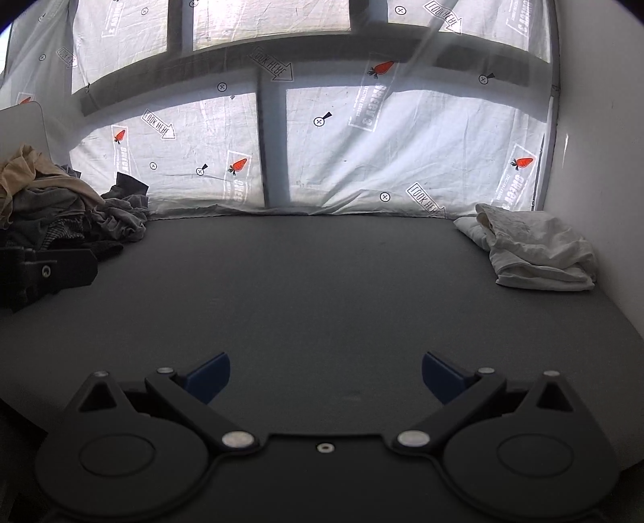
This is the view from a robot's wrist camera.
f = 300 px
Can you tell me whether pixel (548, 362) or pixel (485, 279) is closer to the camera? pixel (548, 362)
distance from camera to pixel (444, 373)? ~10.4 cm
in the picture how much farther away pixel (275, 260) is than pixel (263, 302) ~11.8 cm
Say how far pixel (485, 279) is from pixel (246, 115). ~71.3 cm
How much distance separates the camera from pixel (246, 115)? ~70.6 cm
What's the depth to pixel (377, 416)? ~31.0 cm
